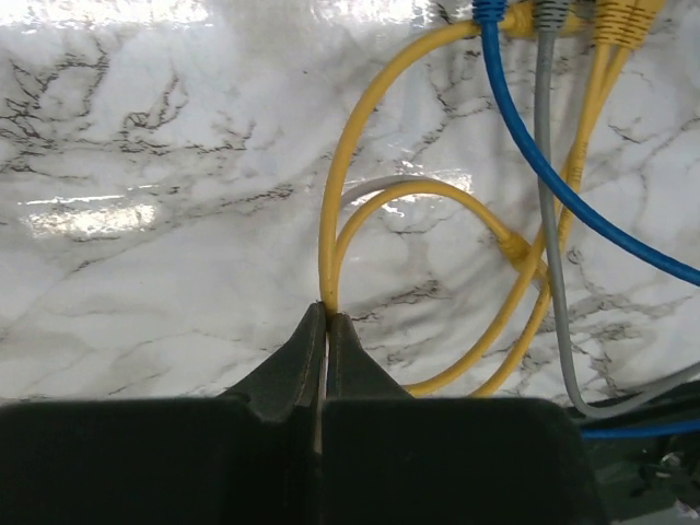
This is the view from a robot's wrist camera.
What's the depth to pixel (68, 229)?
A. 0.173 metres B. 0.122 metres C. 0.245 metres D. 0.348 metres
A. 0.173 metres

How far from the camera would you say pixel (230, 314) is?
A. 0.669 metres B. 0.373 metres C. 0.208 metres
C. 0.208 metres

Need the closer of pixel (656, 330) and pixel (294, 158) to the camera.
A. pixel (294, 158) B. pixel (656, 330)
A. pixel (294, 158)

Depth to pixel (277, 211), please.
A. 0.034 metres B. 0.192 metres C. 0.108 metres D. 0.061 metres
B. 0.192 metres

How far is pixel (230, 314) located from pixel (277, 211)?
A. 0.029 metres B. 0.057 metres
B. 0.057 metres

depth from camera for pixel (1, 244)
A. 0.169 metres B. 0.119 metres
A. 0.169 metres

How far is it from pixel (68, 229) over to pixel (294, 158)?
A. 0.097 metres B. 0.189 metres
A. 0.097 metres

